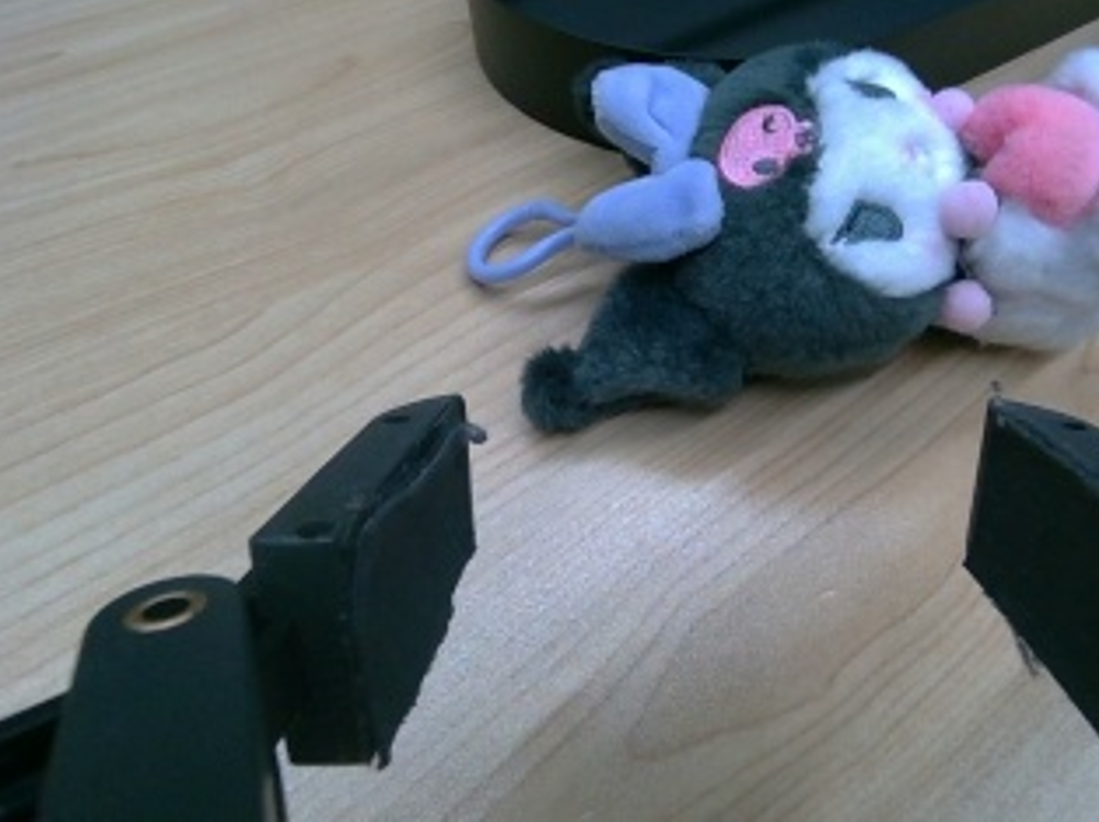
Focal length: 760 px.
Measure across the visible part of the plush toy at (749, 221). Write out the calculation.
True size ~ 11.0 cm
Endpoints: (470, 270), (973, 182)
Size in pixels = sqrt((973 - 470)**2 + (270 - 182)**2) = 511 px
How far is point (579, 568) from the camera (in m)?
0.14
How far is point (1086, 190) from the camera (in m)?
0.13
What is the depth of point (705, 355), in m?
0.14
